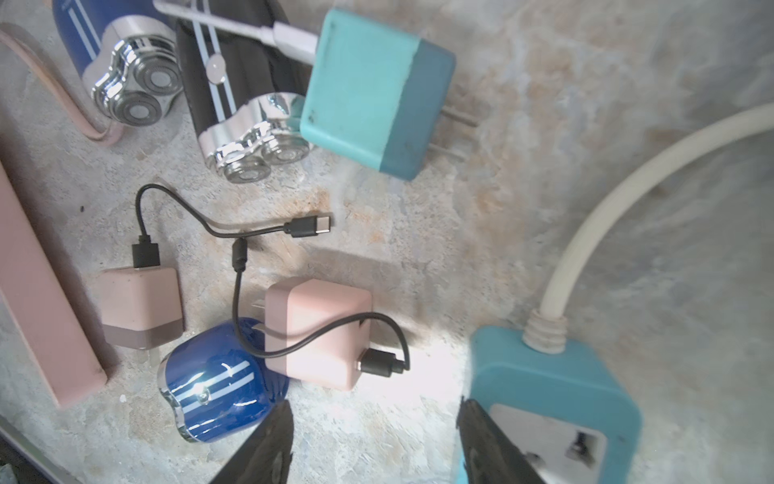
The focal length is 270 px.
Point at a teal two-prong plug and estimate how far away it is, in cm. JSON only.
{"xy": [380, 79], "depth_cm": 9.0}
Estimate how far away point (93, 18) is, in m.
0.13
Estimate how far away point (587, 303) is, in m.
0.11
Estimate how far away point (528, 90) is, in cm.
10.3
